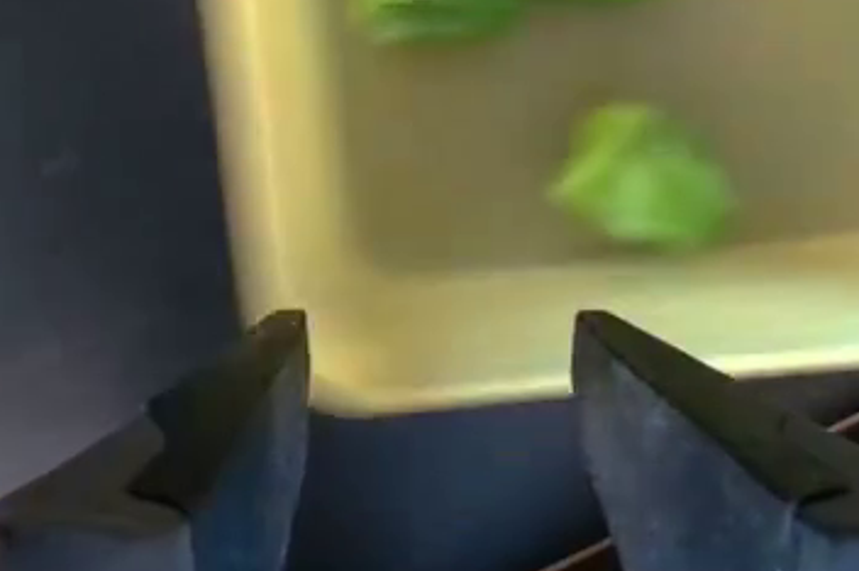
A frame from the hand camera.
**For the TCP to reach the green pepper seen at (x=643, y=186), what translation is needed in the TCP frame, in cm? Leave out the unit. Positive means left and up and forward.**
-4.2, 0.7, 5.3

